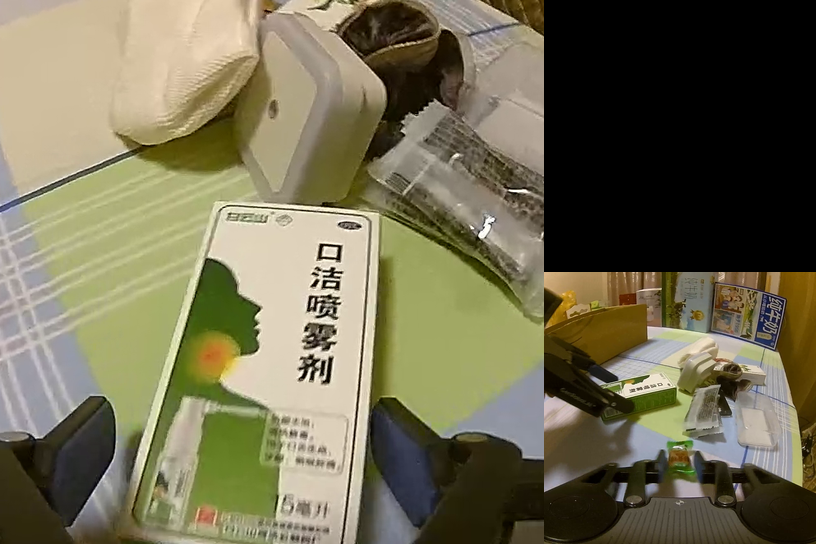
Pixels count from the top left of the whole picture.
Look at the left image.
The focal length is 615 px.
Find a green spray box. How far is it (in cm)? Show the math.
Position in the image: (261, 387)
Opposite edges: (162, 371), (370, 397)
Span in pixels = sqrt((370 - 162)**2 + (397 - 371)**2) = 210 px
Physical span ~ 5.1 cm
Distance from the camera = focal length * physical span / span in pixels = 615 * 5.1 / 210 = 14.9 cm
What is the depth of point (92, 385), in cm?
19.3
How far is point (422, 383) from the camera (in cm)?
18.8
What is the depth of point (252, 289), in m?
0.17
